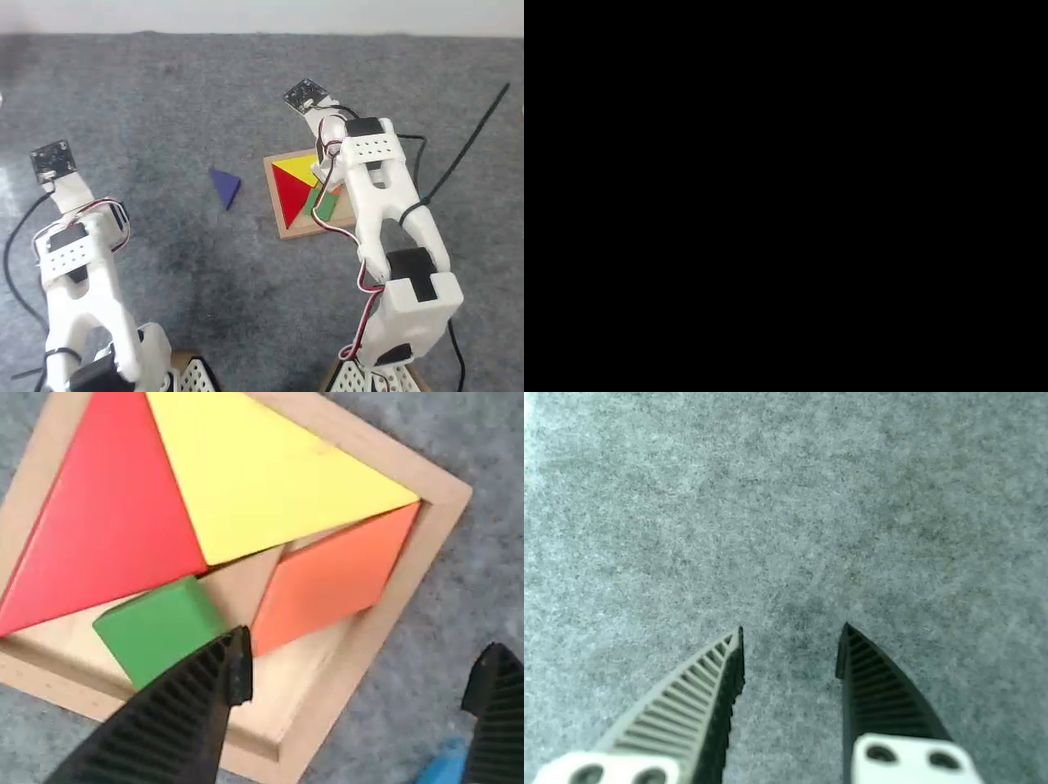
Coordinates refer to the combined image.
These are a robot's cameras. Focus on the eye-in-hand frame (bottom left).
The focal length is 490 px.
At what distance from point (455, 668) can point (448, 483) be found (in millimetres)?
70

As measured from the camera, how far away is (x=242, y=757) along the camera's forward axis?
17.2 centimetres

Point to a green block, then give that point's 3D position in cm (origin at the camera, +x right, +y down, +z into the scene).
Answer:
(158, 625), at (-3.0, 1.1, 14.8)

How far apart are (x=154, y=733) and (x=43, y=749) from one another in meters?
0.103

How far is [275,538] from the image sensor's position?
0.490 ft

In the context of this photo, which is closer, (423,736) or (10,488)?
(10,488)

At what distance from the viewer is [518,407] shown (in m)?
0.152

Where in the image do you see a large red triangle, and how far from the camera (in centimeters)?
(100, 534), 14.6 centimeters

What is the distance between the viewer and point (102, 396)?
0.446 ft

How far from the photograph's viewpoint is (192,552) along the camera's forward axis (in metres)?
0.149

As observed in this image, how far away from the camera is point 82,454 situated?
0.140 metres

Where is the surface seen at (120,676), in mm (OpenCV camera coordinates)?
(-46, 29, 165)

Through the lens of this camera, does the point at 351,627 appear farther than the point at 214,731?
Yes

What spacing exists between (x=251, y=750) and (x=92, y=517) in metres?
0.093

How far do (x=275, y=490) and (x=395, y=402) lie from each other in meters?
0.048

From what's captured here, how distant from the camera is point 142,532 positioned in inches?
5.76

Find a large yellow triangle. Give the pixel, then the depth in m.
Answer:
[251,470], 0.143 m

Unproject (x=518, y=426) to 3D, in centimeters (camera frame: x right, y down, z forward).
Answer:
(8.4, -5.3, 15.3)

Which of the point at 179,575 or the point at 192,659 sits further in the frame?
the point at 179,575

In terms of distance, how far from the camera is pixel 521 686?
3.93 inches
